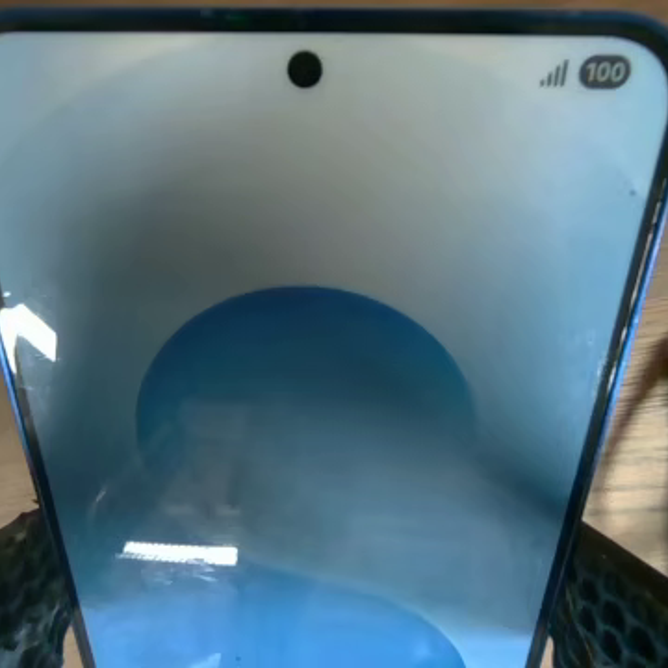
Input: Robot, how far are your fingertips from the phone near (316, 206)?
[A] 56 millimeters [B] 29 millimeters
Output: A
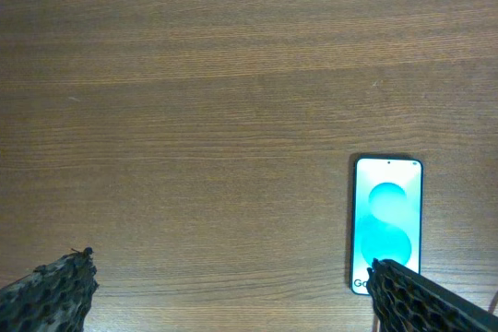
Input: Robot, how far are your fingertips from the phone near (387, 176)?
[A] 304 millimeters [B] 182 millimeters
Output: A
